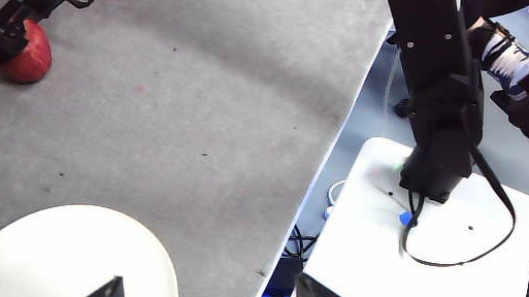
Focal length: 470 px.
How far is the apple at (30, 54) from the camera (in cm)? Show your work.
Actual size ≈ 7.0 cm
Opposite edges: (17, 81), (43, 31)
Apparent size = √((43 - 17)² + (81 - 31)²) = 56 px
Depth = focal length · actual size / apparent size = 470 · 7.0 / 56 = 58.8 cm
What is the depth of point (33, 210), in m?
0.503
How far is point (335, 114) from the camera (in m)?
0.613
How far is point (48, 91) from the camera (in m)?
0.594
